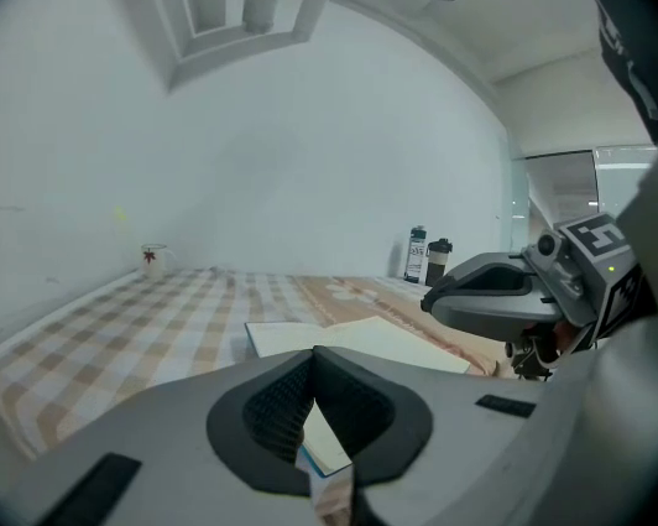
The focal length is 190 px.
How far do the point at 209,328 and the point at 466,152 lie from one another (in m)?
1.697

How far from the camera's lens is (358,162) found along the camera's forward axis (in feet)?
2.413

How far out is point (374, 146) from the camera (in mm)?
753

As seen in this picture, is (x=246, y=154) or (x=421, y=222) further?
(x=421, y=222)

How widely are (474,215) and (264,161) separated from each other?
143.1 cm

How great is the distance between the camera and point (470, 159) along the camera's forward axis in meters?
1.079

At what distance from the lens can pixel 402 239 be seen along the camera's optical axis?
0.900 meters

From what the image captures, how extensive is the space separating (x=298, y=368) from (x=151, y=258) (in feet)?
1.950

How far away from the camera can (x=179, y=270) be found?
0.523m

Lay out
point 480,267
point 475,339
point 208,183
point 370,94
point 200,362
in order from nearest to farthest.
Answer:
point 480,267 < point 200,362 < point 475,339 < point 208,183 < point 370,94

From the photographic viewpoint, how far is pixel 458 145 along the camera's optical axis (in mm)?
1004

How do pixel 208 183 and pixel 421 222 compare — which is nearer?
pixel 208 183

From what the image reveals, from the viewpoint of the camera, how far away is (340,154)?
699mm

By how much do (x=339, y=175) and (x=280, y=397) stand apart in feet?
2.530

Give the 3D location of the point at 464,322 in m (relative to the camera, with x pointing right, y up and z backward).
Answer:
(0.102, -0.046, -0.122)

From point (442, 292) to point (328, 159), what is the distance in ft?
2.322

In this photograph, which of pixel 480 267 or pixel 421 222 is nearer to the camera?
pixel 480 267

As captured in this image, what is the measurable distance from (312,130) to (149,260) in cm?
74.2

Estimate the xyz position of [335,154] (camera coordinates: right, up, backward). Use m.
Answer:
(0.033, 0.448, -0.691)

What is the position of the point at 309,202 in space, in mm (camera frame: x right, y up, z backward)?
(-72, 234, -686)

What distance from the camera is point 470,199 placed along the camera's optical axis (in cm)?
112.1

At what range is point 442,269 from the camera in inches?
29.16

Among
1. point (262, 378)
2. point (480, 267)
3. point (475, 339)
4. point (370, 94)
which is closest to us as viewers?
point (262, 378)
